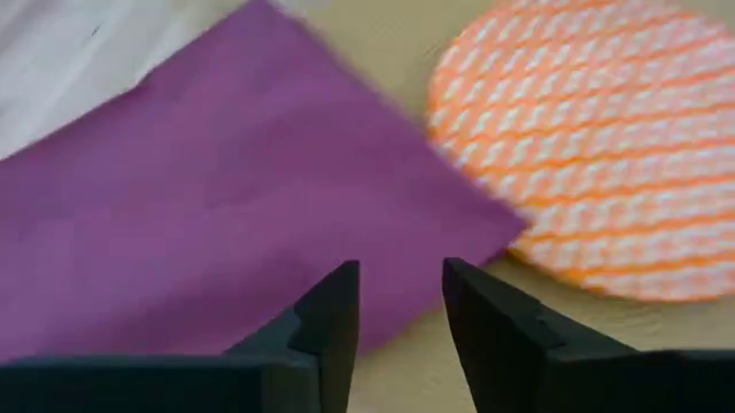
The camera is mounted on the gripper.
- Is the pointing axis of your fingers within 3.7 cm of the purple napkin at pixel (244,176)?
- no
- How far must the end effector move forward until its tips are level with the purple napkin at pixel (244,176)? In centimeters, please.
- 11.7 cm
